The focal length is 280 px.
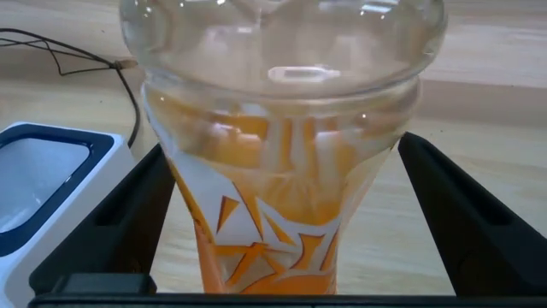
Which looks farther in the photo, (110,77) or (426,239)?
(110,77)

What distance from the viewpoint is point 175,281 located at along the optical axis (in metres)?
0.192

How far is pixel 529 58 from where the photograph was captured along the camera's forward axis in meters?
0.405

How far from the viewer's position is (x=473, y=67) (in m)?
0.425

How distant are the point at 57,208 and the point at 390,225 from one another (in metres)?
0.230

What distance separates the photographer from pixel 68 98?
0.395m

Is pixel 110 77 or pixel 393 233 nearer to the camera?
pixel 393 233

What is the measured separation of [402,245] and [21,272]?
23.5 cm

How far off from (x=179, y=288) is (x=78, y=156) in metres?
0.112

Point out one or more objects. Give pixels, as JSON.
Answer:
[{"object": "orange bottle", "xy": [282, 171]}]

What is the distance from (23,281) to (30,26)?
0.590 meters

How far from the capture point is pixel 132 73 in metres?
0.466

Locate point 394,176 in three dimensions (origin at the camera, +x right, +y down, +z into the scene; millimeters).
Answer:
(118, 22, 272)

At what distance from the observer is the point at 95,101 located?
39.0 centimetres

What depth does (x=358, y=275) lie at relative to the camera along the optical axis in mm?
196

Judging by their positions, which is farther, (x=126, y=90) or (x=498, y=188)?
(x=126, y=90)

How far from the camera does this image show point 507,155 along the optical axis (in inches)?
11.94

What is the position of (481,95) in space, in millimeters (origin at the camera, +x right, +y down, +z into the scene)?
(304, -84, 406)
